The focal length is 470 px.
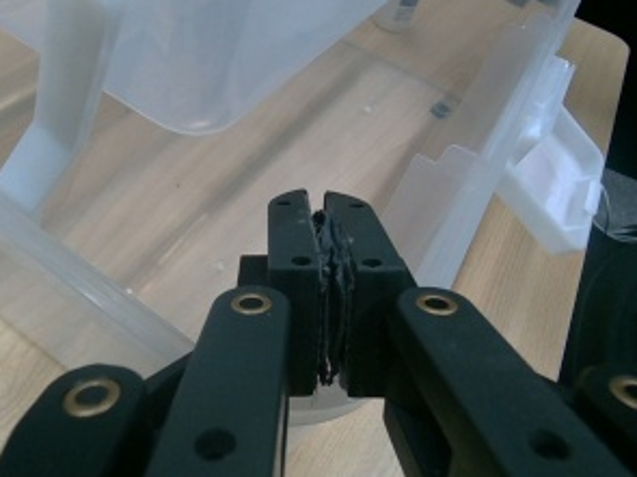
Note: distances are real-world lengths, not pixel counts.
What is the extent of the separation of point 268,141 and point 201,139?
1.53 inches

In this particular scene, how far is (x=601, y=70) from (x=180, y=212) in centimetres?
41.8

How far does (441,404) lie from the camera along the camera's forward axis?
62 mm

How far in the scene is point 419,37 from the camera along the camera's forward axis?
40.4 centimetres

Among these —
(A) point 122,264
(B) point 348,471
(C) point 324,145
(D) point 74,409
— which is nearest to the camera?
(D) point 74,409

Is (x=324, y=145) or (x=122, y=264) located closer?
(x=122, y=264)

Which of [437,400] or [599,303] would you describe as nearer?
[437,400]

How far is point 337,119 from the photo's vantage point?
1.000 feet

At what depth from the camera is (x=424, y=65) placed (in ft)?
1.23

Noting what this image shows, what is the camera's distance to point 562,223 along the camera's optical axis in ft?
0.61

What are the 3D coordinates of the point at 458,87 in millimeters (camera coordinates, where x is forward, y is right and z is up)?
(367, 106, 115)

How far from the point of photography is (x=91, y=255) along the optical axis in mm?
202

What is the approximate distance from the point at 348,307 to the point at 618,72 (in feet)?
1.60

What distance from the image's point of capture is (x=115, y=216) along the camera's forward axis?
21.7 centimetres

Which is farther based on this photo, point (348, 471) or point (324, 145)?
point (324, 145)

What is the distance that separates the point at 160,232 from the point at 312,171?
9.4cm

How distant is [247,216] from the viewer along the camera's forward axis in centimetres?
23.7

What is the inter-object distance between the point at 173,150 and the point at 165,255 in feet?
0.23

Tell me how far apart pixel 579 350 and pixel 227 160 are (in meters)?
0.21

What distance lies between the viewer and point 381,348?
0.09m

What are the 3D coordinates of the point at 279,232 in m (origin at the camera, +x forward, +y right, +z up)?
(0.097, -0.008, 0.001)

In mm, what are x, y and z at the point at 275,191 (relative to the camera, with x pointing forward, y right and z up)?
(252, -24, 26)

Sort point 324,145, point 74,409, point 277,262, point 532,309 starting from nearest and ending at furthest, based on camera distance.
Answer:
point 74,409 < point 277,262 < point 532,309 < point 324,145
